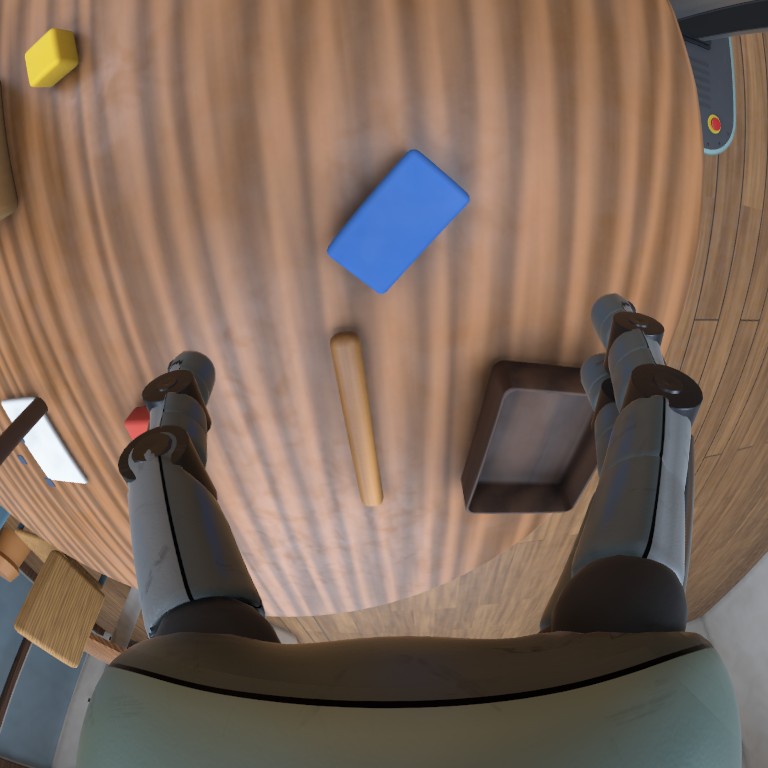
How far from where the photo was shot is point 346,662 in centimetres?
3.1

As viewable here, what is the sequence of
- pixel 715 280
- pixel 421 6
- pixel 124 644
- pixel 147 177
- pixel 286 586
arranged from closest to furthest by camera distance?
pixel 421 6 < pixel 147 177 < pixel 286 586 < pixel 715 280 < pixel 124 644

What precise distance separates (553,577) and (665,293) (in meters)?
2.282

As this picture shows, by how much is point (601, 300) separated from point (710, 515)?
273.5 cm

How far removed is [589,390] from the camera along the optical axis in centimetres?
12.0

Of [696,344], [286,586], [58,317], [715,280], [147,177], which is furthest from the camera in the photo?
[696,344]

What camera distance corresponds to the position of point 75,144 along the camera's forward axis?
205mm

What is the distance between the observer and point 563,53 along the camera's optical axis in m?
0.176

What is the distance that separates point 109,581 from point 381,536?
134.76 inches

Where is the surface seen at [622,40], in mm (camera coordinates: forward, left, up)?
(161, -172, 247)

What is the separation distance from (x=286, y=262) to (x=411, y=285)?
0.311 feet

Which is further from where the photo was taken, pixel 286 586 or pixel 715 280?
pixel 715 280

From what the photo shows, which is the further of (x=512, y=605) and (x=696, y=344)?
(x=512, y=605)

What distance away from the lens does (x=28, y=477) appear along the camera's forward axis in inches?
17.77

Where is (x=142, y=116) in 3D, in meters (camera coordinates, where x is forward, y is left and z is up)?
(0.201, 0.181, 0.201)

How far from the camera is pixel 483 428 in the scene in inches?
12.69

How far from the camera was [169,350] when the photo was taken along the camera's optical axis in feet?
1.031

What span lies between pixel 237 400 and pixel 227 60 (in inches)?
11.29

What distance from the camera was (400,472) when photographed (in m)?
0.389

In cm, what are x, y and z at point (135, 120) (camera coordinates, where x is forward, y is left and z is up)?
(20.2, 18.8, 19.9)

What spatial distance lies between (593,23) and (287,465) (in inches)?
18.81

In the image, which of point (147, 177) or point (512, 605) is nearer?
point (147, 177)

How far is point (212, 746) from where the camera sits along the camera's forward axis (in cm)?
2.1
